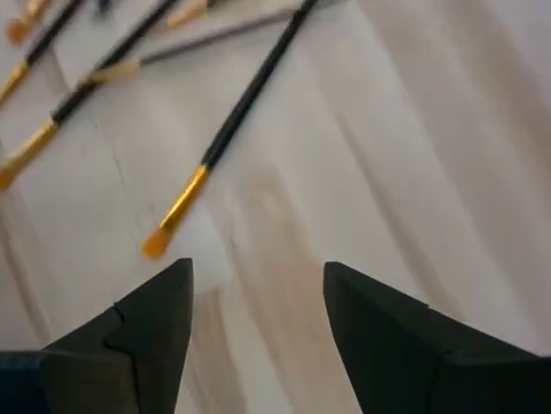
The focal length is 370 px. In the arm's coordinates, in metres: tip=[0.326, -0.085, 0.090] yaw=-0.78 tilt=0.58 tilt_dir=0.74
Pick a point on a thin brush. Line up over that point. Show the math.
Thin brush: at (155, 246)
Going straight down, the gripper lands at: (240, 285)
Error right in the image: about -0.044 m
Error up in the image: about 0.020 m
Image right, in the arm's axes = (cos(yaw), sin(yaw)) = (cos(-0.78), sin(-0.78)) = (0.711, -0.703)
Image up, in the arm's axes = (-sin(yaw), cos(yaw)) = (0.703, 0.711)
Move = error right * image right + error up * image up = -0.044 * (0.711, -0.703) + 0.020 * (0.703, 0.711) = (-0.017, 0.045) m
New position = tip + move = (0.326, -0.085) + (-0.017, 0.045) = (0.309, -0.040) m
Distance to move = sqrt((-0.017)^2 + 0.045^2) = 0.048 m
Lined up before moving (within 0.02 m)? 0.048 >= 0.02, so no
